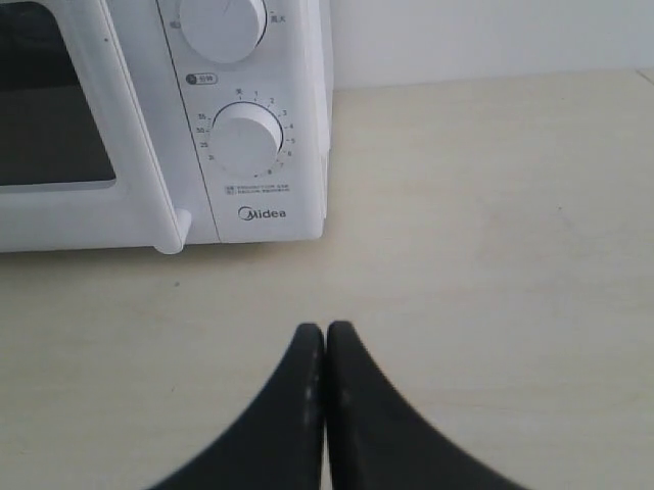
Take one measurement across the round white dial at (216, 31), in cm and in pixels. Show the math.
Actual span: about 4.4 cm
Edges: (183, 31), (264, 31)
Span in pixels = 264 - 183 = 81 px
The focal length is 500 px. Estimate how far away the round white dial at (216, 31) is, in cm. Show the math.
Distance = focal length * actual span / span in pixels = 500 * 4.4 / 81 = 27.2 cm
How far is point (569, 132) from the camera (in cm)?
53.6
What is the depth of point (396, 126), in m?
0.58
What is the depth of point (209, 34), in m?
0.28
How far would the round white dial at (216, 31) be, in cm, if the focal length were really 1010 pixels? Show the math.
Distance = focal length * actual span / span in pixels = 1010 * 4.4 / 81 = 54.9 cm
